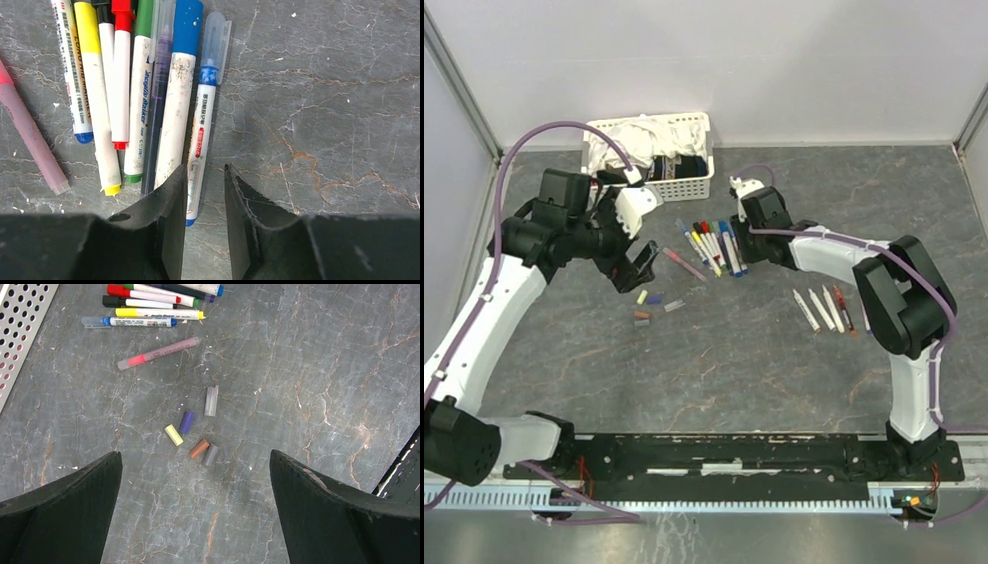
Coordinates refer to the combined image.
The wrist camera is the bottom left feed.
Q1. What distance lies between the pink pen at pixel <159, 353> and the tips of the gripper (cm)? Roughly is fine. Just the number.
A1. 24

